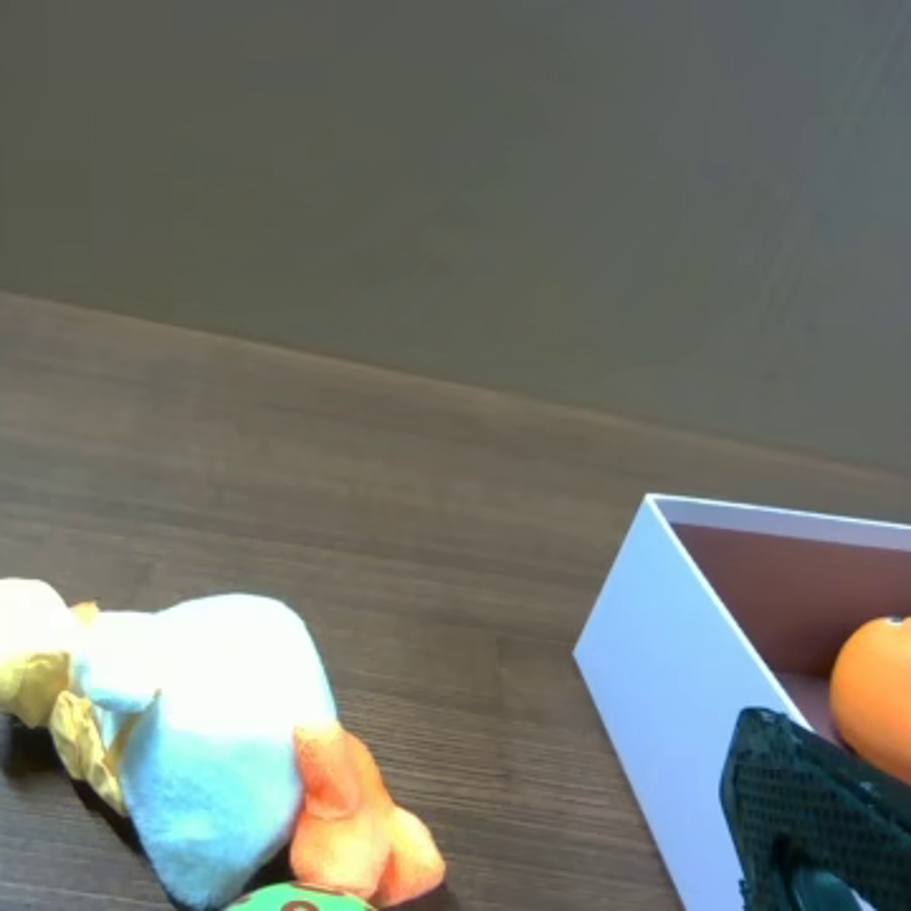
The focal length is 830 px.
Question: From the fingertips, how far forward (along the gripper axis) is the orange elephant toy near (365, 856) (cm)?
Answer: 9.4 centimeters

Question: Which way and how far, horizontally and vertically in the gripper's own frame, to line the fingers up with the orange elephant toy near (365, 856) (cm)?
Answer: right 0.9 centimeters / down 13.9 centimeters

